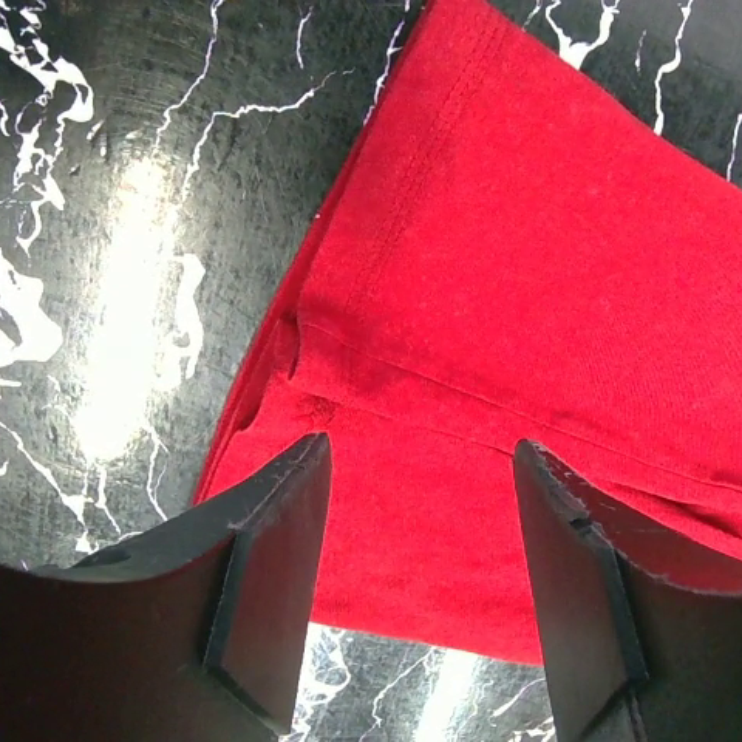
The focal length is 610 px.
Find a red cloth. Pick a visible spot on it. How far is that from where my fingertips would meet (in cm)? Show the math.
Where the fingertips would meet: pixel (422, 454), depth ≈ 14.9 cm
Red cloth: pixel (518, 269), depth ≈ 22.6 cm
Ahead = object depth − fingertip depth = 22.6 − 14.9 = 7.7 cm
Right of the fingertips ≈ 3.5 cm
Down from the fingertips ≈ -5.9 cm
Distance = √(ahead² + right² + down²) = √(7.7² + 3.5² + (-5.9)²) = 10.3 cm
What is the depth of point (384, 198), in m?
0.21
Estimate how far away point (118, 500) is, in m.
0.24
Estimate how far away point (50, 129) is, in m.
0.18
